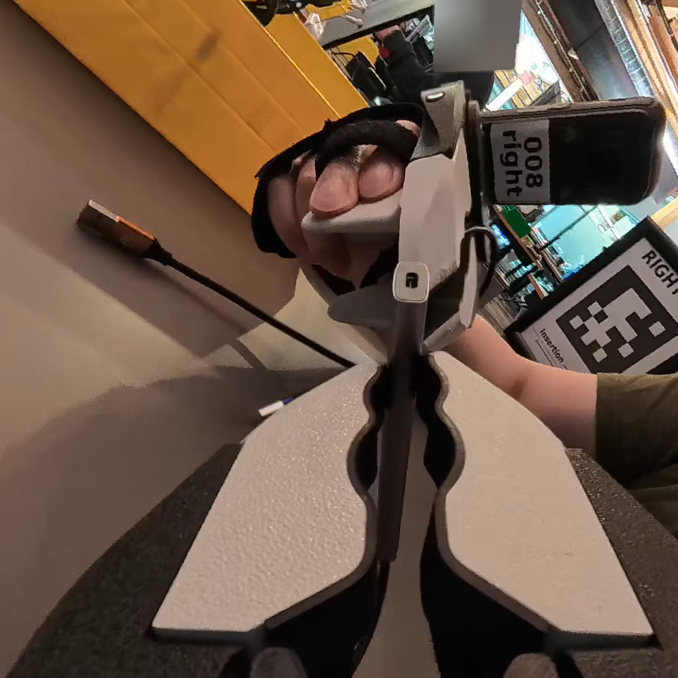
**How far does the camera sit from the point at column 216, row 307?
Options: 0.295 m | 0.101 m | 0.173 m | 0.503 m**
0.295 m

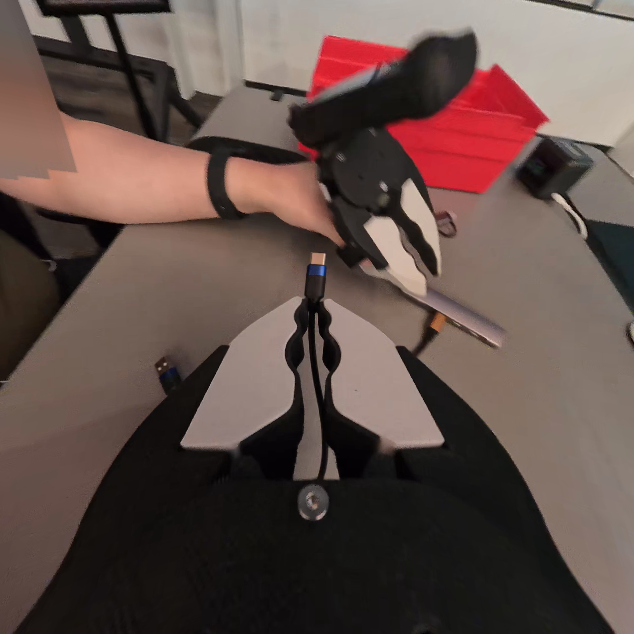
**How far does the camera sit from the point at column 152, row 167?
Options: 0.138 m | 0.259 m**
0.259 m

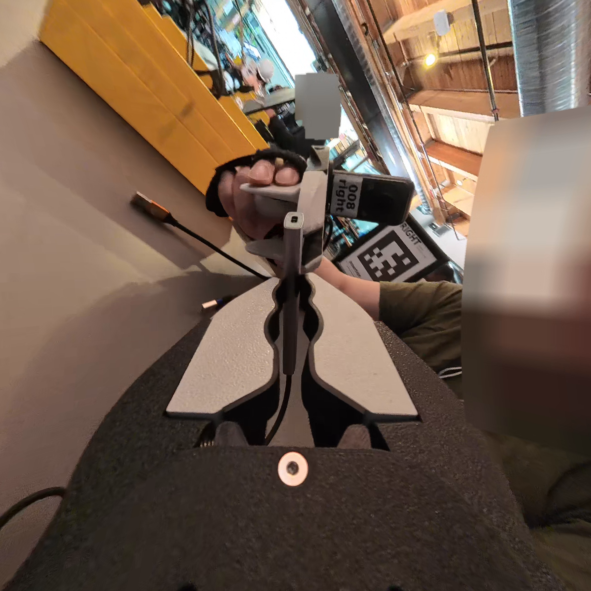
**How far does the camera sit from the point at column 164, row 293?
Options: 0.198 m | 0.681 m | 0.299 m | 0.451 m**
0.198 m

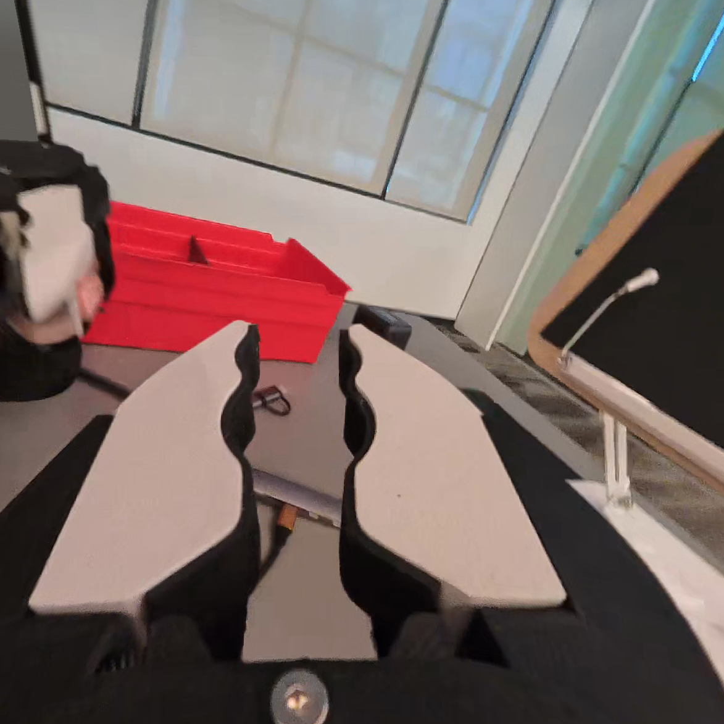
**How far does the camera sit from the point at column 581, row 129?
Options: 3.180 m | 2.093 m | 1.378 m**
3.180 m

